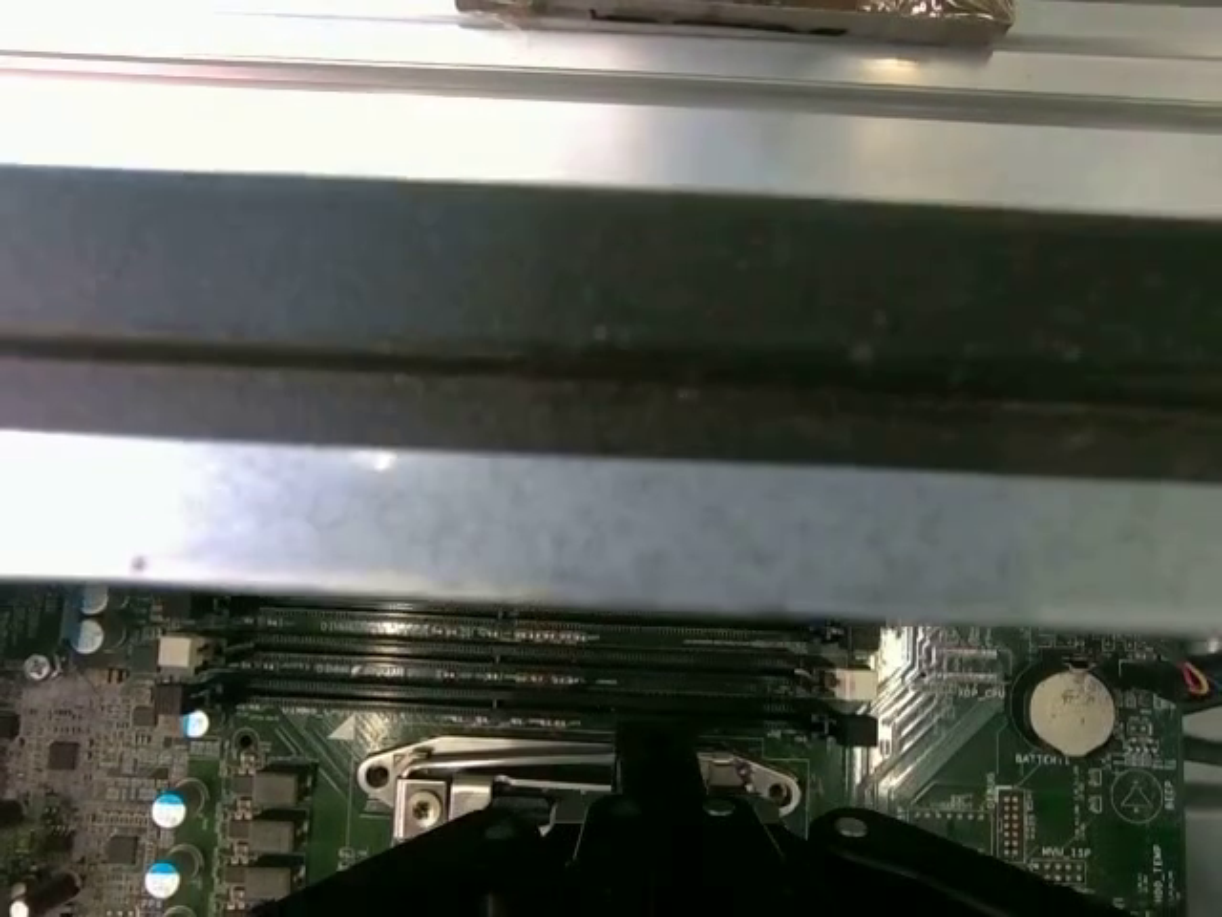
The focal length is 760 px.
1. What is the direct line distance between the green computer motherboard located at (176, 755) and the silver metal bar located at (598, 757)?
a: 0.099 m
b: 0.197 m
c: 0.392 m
a
